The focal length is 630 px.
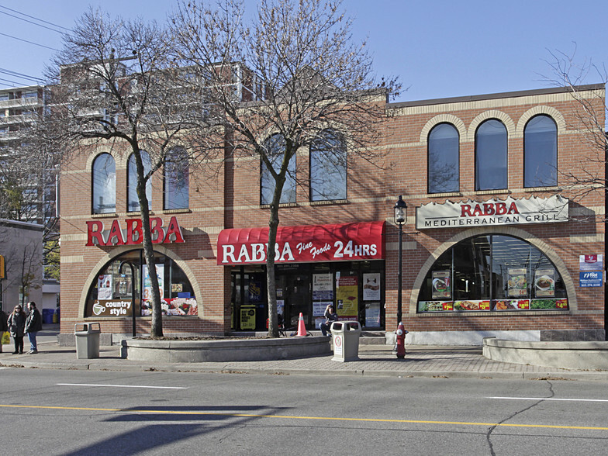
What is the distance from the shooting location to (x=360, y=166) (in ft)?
72.1

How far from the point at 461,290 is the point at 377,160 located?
17.1 ft

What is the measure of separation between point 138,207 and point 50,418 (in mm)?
16364

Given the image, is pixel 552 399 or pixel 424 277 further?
pixel 424 277

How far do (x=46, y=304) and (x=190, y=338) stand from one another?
4080 cm

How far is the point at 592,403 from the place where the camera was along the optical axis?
9922mm

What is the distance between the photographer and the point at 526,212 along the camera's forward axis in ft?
65.1

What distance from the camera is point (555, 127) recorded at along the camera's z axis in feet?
66.4

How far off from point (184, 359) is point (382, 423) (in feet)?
32.0

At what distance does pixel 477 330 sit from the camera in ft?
67.4

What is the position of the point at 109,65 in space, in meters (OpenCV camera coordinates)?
(-5.72, -4.79, 18.67)

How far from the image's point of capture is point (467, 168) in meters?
20.9

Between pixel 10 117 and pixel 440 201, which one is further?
pixel 10 117

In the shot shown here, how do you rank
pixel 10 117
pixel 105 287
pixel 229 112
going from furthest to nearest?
pixel 10 117 → pixel 105 287 → pixel 229 112

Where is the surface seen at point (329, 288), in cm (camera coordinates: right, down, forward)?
(92, 219, 2306)

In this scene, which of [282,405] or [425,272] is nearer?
[282,405]

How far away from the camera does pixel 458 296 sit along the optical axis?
68.9 ft

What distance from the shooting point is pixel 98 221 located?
24.5 m

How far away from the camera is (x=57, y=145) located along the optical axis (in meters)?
18.5

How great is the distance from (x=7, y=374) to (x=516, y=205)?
50.0 feet

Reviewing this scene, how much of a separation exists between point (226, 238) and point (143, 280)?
13.7 ft

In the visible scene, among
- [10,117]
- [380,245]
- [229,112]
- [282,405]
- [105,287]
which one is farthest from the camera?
[10,117]

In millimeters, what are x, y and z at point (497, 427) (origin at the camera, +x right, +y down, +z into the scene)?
(2445, 2523, 8008)
